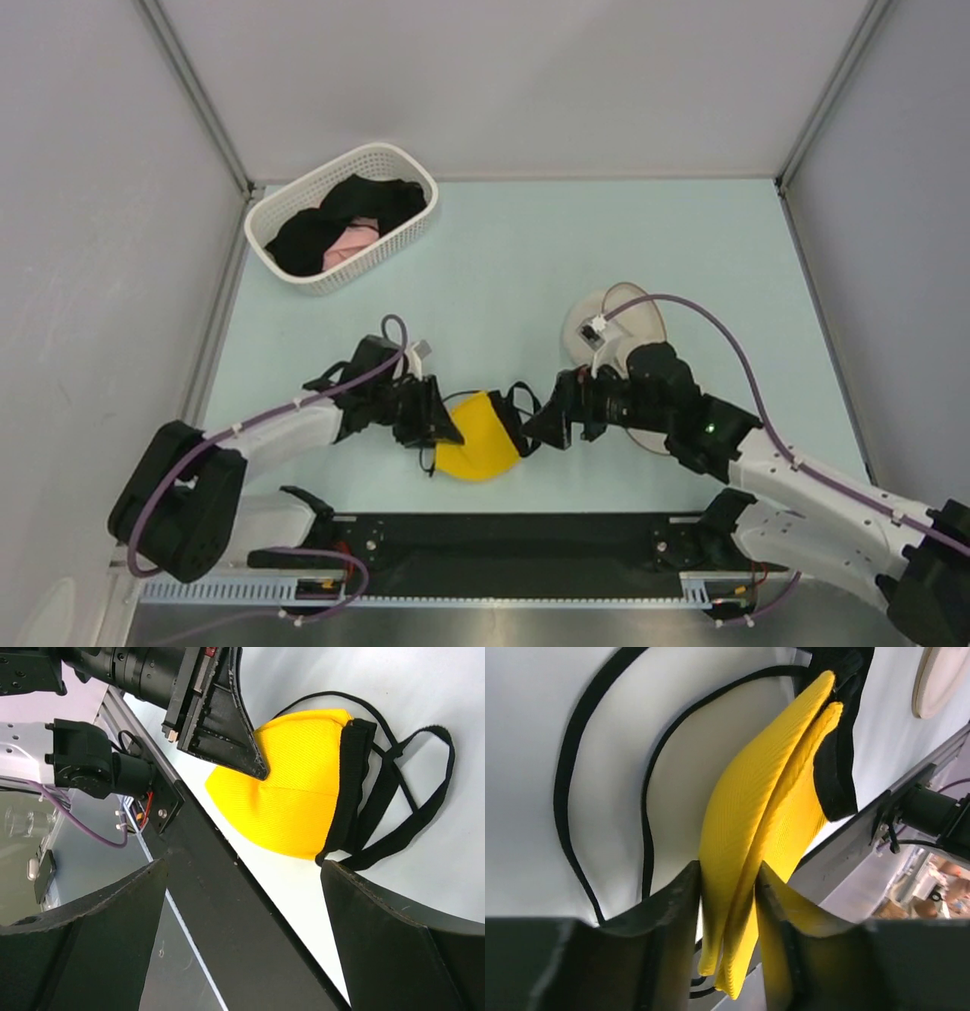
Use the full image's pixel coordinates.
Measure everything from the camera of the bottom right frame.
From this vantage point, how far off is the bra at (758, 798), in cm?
11.8 cm
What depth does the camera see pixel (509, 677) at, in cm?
8.1 cm
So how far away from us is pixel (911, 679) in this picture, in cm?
27.8 cm
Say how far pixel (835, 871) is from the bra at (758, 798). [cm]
30.7 cm
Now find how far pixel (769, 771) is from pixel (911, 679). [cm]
25.4 cm
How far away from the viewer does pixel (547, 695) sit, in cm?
8.9 cm
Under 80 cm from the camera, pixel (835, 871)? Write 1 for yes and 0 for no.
1
